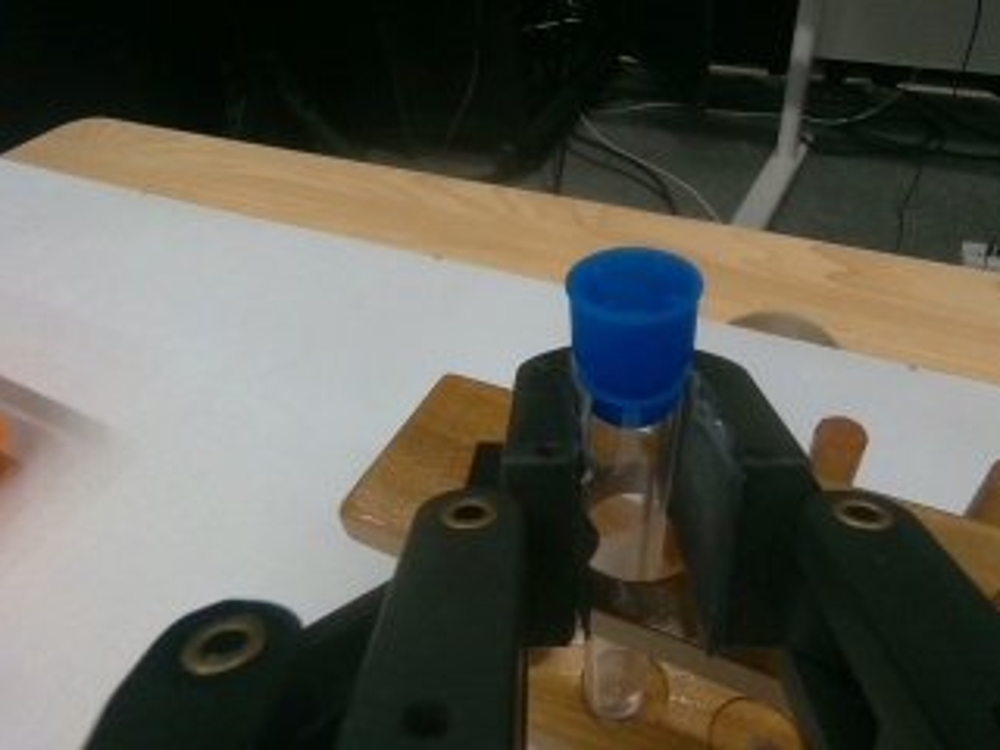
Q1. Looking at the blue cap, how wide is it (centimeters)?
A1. 1.3 cm.

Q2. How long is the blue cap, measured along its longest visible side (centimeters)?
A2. 2.0 cm.

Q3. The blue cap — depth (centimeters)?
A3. 7.3 cm.

